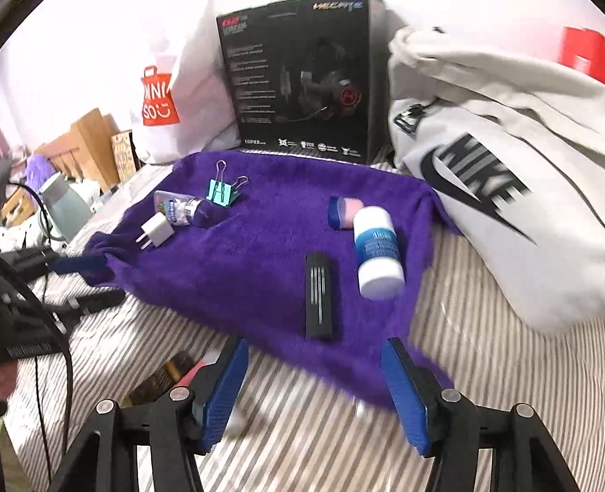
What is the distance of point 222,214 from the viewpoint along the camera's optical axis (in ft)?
1.008

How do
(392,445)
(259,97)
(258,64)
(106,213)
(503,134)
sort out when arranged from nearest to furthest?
(392,445) → (503,134) → (258,64) → (259,97) → (106,213)

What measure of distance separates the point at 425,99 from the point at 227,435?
368mm

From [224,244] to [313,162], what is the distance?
0.137m

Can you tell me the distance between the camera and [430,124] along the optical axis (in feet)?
0.782

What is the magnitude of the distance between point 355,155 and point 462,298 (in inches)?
9.23

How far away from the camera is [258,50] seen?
0.285m

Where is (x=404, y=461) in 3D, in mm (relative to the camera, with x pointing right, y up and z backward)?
(67, -141, -126)

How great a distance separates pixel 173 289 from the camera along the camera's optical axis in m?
0.201

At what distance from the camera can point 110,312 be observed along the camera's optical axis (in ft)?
0.781

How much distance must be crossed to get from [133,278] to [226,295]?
0.314 ft

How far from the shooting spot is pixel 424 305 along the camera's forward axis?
0.674 ft

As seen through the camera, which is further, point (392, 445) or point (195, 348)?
point (195, 348)

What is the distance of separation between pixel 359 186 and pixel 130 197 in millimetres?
380

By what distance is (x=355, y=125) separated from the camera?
1.042ft

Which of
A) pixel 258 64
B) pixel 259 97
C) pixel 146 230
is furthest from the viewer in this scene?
pixel 259 97

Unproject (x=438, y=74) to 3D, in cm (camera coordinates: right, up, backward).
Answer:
(12.3, 16.6, -19.2)

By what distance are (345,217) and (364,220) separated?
34mm

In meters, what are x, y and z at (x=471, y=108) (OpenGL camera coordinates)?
(0.162, 0.141, -0.202)

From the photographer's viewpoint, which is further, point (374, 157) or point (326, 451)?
point (374, 157)

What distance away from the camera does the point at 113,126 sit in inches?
27.03

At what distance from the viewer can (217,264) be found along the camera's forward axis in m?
0.256

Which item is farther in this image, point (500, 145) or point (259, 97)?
point (259, 97)
